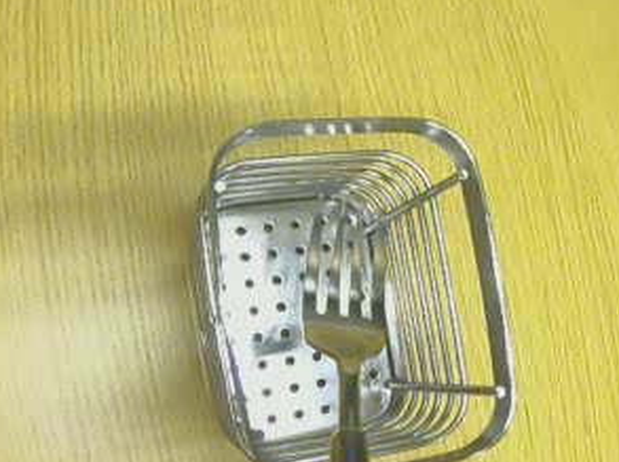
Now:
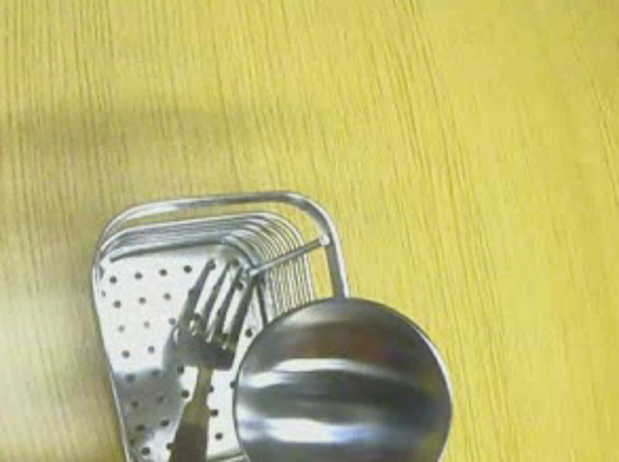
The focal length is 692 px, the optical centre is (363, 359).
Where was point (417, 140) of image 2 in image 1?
[530, 105]
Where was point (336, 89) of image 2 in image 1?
[445, 51]
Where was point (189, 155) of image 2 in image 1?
[293, 111]
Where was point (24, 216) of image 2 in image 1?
[117, 170]
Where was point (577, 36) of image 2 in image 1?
out of view
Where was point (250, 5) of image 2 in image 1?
out of view
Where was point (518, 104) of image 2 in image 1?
out of view
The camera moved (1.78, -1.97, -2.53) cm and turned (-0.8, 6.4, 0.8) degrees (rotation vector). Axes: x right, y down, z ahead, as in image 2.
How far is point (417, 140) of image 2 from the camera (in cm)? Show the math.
Same point in image 1: (530, 105)
Lens distortion: too large to triangulate
Estimated depth ≈ 36.4 cm
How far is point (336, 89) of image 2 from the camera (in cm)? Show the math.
Same point in image 1: (445, 51)
Lens distortion: too large to triangulate
Estimated depth ≈ 34.5 cm
